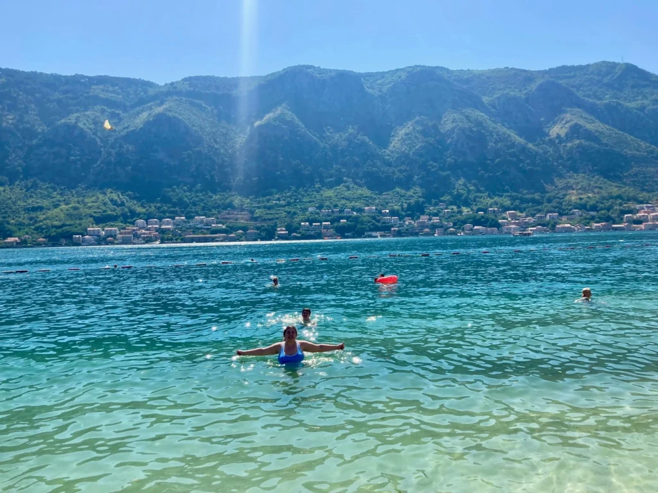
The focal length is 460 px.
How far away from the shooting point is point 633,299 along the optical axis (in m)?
25.8

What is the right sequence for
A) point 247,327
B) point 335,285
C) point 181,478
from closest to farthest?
point 181,478 → point 247,327 → point 335,285

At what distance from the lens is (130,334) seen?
68.9 feet

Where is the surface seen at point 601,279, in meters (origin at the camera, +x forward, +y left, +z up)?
(35.84, -21.29, -2.59)

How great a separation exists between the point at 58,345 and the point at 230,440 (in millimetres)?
13365

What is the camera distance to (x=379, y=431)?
9.80 metres

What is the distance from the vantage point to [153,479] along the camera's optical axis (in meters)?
8.16

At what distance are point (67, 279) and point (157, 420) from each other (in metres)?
49.4

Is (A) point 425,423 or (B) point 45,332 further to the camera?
(B) point 45,332

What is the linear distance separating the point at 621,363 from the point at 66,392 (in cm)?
1642

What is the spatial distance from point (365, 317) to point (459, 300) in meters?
7.71

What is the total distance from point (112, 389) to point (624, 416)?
43.0ft

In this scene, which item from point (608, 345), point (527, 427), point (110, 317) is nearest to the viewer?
point (527, 427)

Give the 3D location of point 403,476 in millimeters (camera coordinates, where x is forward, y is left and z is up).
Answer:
(8102, -1312, -4073)

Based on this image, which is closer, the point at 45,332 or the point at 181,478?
the point at 181,478

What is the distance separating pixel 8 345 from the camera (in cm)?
1942

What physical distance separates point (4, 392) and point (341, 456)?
10510mm

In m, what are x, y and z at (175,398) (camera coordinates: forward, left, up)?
(12.17, 4.07, -4.04)

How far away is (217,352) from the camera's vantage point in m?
17.1

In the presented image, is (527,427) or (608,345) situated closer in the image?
(527,427)

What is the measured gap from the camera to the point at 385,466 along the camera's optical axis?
8.43 m

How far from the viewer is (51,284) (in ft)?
158

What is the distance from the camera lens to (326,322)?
73.0ft
